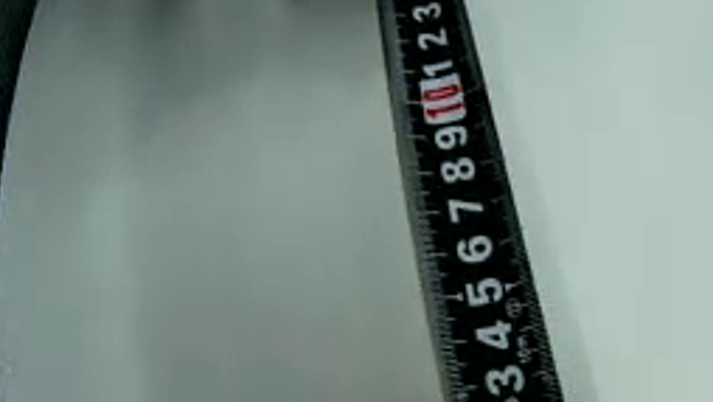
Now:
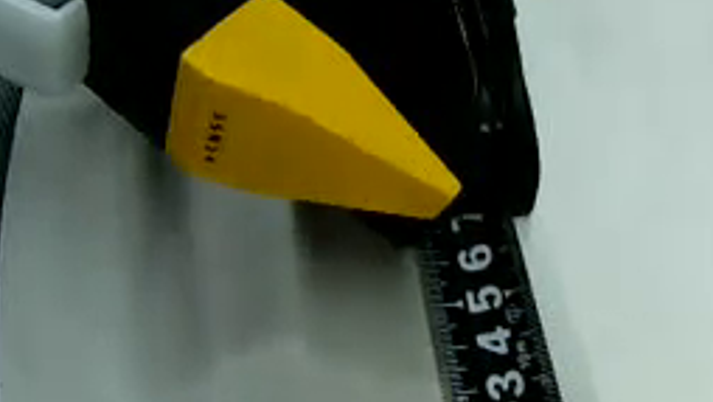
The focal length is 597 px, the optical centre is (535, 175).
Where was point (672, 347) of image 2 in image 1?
[594, 54]
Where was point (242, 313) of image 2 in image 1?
[240, 56]
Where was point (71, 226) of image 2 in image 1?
[97, 27]
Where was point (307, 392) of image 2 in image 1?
[286, 106]
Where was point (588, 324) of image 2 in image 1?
[523, 38]
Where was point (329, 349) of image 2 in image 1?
[309, 71]
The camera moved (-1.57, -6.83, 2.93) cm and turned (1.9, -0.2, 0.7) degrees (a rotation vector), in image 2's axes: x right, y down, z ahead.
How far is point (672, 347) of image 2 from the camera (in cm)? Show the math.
Match in image 1: (594, 54)
Lens distortion: too large to triangulate
Estimated depth ~ 13.3 cm
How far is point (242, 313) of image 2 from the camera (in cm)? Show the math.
Match in image 1: (240, 56)
Lens distortion: too large to triangulate
Estimated depth ~ 14.4 cm
